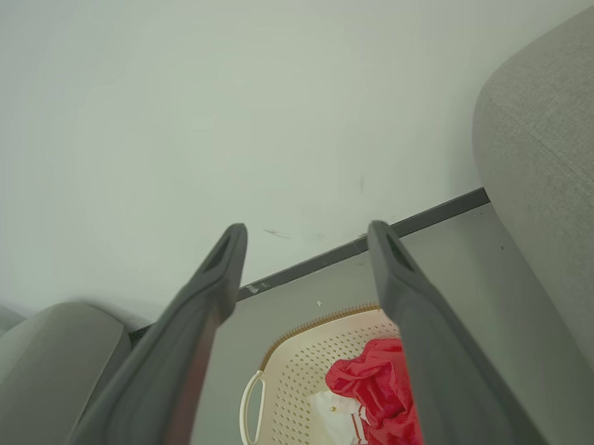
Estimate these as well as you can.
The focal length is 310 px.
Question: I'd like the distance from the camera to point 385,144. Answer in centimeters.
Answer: approx. 58.7 centimeters

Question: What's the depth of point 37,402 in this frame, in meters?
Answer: approx. 0.699 meters

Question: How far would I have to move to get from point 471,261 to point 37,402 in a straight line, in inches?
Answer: approx. 40.3 inches

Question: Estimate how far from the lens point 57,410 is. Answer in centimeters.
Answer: approx. 71.9 centimeters

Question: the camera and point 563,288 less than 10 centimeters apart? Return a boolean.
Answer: false

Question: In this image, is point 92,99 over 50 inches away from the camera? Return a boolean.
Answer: false

